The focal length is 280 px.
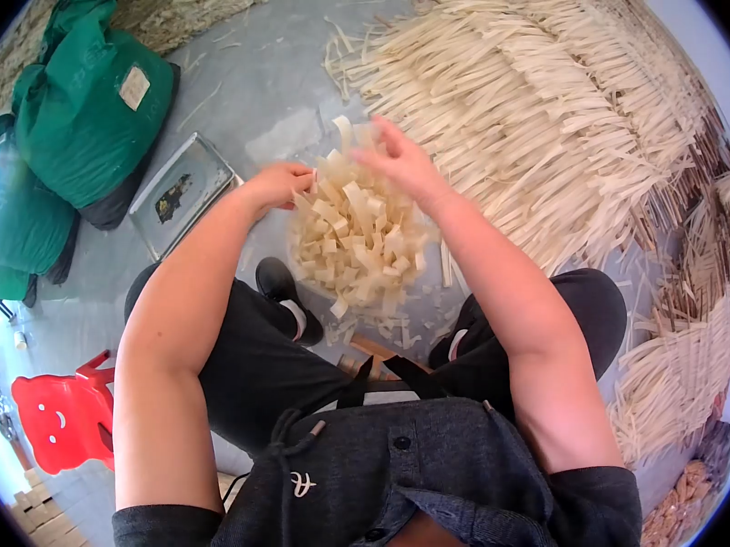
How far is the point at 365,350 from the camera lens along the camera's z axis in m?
0.704

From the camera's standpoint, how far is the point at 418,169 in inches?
11.95

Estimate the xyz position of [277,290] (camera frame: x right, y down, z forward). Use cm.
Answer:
(-20.2, 3.9, 62.5)

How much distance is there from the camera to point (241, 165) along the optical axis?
0.752 meters

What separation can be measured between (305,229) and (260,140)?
1.784 feet

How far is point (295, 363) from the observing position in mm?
351

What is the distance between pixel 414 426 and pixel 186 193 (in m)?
0.759

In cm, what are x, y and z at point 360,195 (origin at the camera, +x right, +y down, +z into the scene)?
(-0.5, -9.5, 33.5)

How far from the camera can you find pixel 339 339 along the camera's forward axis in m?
0.712

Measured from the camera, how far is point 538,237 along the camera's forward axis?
2.219ft

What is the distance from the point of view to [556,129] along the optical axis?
55.5 cm

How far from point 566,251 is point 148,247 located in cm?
120.4

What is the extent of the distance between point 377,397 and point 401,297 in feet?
0.442

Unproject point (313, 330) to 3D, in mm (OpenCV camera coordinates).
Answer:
(-127, 143, 677)

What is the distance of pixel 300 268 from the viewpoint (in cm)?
37.8

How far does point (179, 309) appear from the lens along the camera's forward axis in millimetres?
203
